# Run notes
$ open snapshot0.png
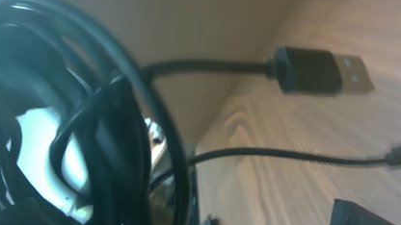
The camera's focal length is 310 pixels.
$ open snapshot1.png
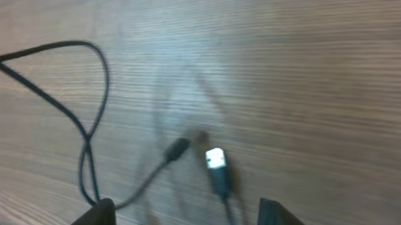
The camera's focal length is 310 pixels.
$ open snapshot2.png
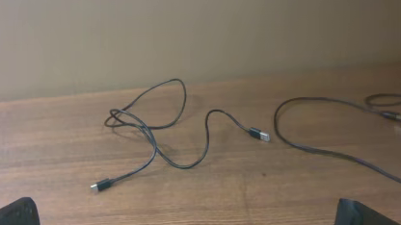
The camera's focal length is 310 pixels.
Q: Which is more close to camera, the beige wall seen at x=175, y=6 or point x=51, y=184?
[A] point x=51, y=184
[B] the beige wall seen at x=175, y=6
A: A
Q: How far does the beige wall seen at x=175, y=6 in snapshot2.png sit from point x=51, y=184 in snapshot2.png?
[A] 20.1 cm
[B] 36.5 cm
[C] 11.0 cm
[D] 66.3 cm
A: B
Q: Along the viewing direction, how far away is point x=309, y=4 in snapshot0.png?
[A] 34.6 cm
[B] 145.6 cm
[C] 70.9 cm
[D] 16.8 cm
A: C
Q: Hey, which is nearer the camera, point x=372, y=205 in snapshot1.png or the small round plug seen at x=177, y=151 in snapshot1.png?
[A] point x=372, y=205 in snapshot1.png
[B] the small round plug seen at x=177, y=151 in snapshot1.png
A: A
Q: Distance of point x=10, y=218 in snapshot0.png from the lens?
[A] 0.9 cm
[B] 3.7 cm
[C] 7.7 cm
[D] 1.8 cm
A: C
